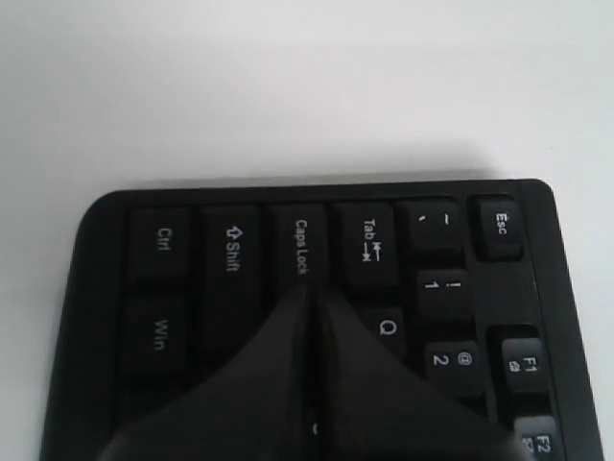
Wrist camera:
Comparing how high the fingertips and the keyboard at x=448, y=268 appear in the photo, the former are lower.
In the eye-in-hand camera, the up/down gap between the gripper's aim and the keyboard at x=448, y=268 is 1.3 cm up.
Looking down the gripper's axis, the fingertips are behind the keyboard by 1.6 cm.
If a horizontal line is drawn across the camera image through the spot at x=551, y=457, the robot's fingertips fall above it.
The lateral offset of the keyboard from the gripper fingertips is 3.8 cm to the right.
